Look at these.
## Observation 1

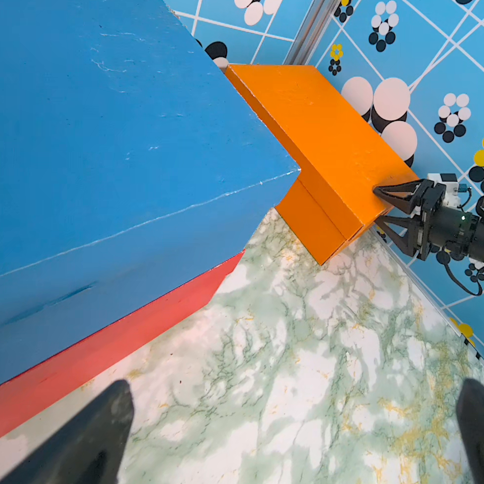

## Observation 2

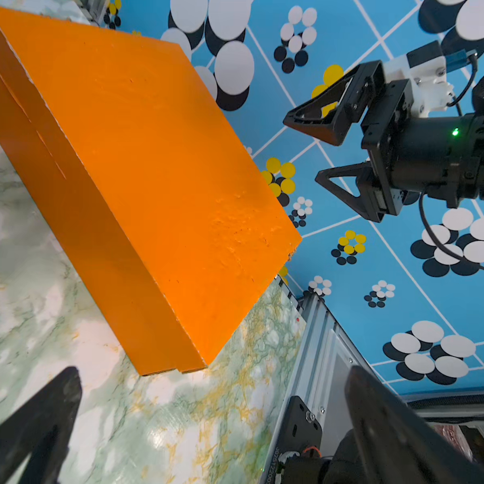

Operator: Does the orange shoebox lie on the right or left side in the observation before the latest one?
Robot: right
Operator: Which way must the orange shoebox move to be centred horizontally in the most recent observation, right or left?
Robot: right
